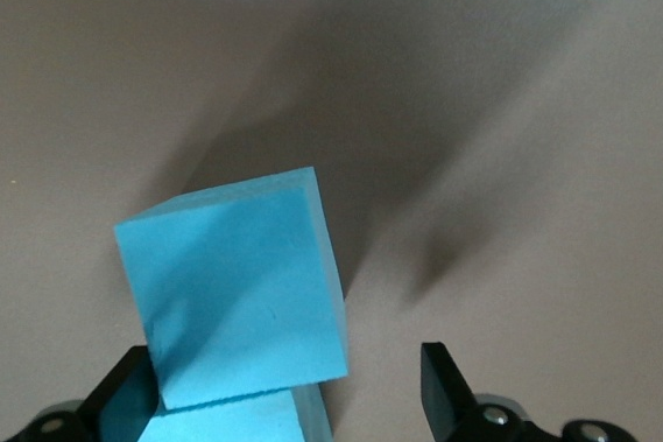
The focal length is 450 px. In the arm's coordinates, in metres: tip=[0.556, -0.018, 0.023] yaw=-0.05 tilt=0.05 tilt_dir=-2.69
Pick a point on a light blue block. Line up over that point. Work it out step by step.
Light blue block: pixel (230, 265)
Spot straight below the gripper: (289, 356)
Error right in the image ≈ -0.014 m
Error up in the image ≈ 0.043 m
Image right, in the arm's axes = (cos(yaw), sin(yaw)) = (cos(-0.05), sin(-0.05)) = (0.999, -0.050)
Image up, in the arm's axes = (-sin(yaw), cos(yaw)) = (0.050, 0.999)
Move = error right * image right + error up * image up = -0.014 * (0.999, -0.050) + 0.043 * (0.050, 0.999) = (-0.012, 0.044) m
Target = tip + move = (0.556, -0.018) + (-0.012, 0.044) = (0.544, 0.026) m
Length of the move = sqrt((-0.012)^2 + 0.044^2) = 0.046 m
Lined up to begin with (within 0.02 m)? 0.046 >= 0.02, so no
